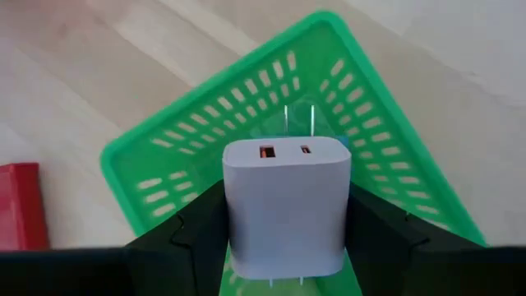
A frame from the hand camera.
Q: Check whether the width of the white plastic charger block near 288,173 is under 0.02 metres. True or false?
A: False.
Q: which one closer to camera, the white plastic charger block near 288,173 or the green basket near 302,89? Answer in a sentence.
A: It's the white plastic charger block.
